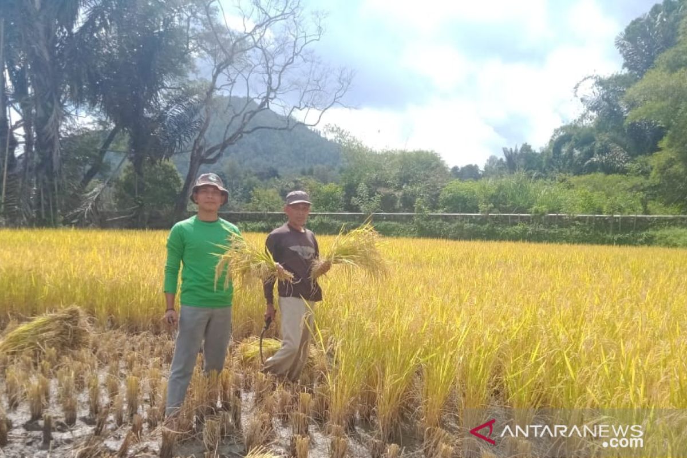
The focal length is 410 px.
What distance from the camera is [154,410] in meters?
2.16

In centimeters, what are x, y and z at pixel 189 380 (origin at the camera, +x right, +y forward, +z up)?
(-81, 216, -80)

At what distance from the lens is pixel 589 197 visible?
16.5 m

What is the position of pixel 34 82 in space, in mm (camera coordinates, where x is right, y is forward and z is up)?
(-10627, 14117, 5023)

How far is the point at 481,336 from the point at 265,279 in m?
1.26

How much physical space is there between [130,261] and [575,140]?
29.2 m

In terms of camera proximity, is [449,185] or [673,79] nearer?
[673,79]

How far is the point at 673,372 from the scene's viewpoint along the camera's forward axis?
1942mm

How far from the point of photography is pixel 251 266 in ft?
7.23

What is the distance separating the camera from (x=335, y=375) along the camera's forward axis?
7.67 feet

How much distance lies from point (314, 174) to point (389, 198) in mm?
18357

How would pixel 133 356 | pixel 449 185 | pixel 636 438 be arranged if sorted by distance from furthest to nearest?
pixel 449 185
pixel 133 356
pixel 636 438

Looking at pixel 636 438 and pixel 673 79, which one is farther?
pixel 673 79

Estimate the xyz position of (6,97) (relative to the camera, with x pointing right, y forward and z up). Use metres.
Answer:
(-11.96, 14.56, 4.67)

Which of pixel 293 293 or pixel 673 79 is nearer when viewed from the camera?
pixel 293 293

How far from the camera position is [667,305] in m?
3.46

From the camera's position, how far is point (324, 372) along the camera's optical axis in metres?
2.67

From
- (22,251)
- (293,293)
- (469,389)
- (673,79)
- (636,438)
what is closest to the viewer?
(636,438)

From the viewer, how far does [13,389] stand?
7.61 ft

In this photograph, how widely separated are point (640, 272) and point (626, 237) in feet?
32.2

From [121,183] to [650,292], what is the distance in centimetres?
1961

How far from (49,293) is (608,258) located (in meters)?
8.45

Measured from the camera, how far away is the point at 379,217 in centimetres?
1825
